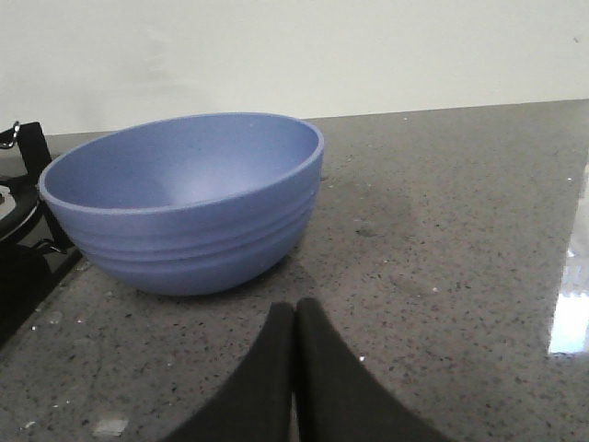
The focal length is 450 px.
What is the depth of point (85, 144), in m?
0.270
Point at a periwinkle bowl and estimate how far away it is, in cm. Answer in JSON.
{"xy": [167, 218], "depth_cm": 18.4}
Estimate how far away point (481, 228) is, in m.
0.289
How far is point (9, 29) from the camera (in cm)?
53.6
